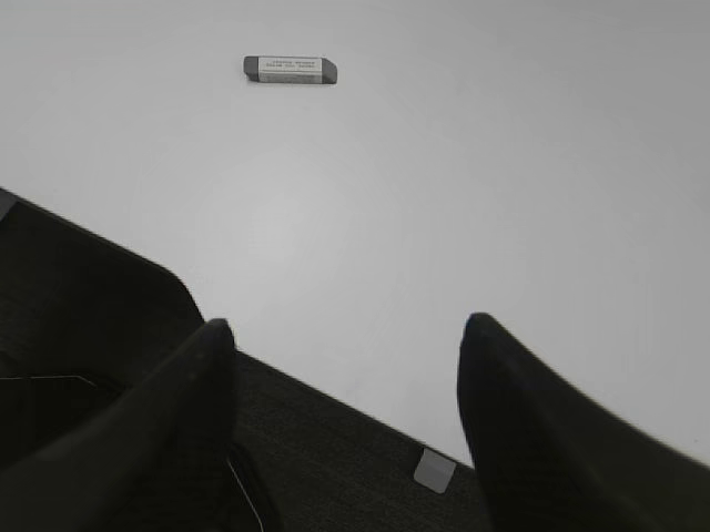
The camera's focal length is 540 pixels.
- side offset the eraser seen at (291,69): left: 3.6 centimetres
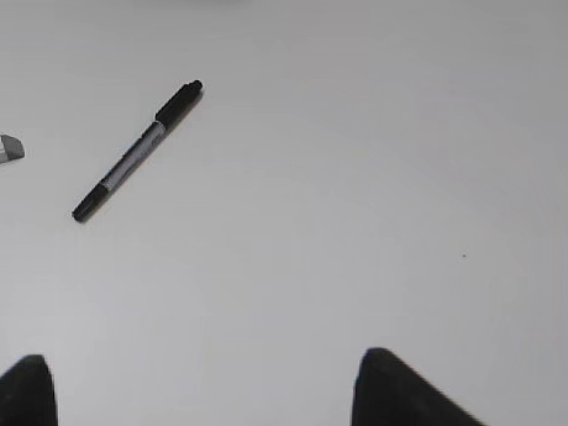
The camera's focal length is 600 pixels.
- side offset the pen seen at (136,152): left: 4.2 centimetres
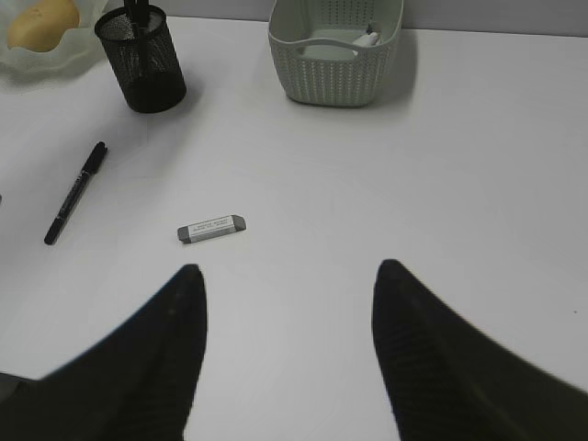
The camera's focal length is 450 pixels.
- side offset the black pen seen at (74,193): left: 22.3 centimetres
